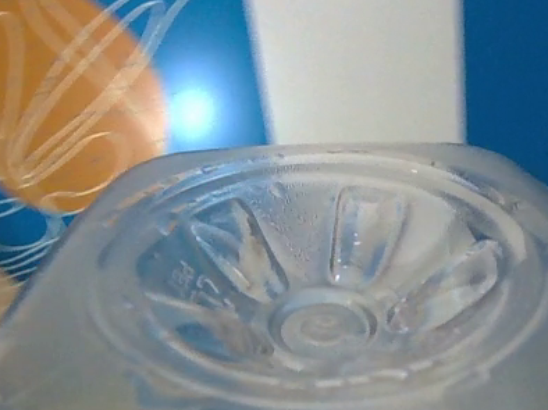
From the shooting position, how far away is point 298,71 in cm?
34.4

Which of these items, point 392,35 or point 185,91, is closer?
point 392,35

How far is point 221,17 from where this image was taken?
341mm

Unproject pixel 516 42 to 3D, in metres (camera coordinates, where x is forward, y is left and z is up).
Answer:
(0.311, -0.142, 0.095)

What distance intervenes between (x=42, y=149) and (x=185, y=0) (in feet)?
0.50

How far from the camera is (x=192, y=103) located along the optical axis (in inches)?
14.42

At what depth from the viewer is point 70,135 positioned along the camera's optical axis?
1.291 ft

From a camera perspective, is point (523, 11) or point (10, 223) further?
point (10, 223)

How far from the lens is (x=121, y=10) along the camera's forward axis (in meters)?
0.35

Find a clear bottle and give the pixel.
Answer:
[330, 357]

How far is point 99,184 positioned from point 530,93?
29.6 cm

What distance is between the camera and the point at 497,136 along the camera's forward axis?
1.097 ft

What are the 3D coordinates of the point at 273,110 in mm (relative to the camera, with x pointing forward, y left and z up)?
(357, 0, 61)

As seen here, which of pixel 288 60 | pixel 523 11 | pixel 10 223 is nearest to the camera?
pixel 523 11

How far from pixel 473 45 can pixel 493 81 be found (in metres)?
0.03

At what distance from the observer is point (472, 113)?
33.2cm

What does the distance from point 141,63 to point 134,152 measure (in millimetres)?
62

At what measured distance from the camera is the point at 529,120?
326 mm
